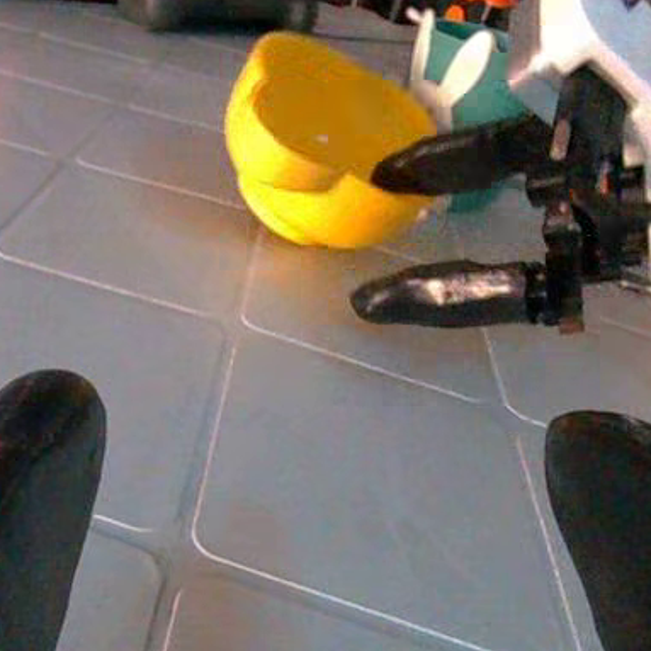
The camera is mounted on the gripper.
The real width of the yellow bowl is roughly 4 inches.
